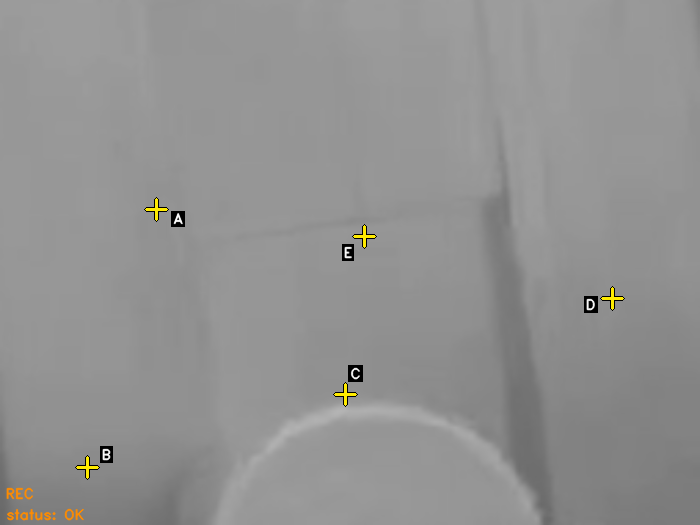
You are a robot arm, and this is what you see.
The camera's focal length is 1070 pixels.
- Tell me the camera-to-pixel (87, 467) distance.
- roughly 5.1 in
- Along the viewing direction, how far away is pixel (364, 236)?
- roughly 5.7 in
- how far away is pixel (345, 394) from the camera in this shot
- roughly 5.5 in
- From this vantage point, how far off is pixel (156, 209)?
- roughly 5.4 in
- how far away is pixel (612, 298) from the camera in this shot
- roughly 6.0 in
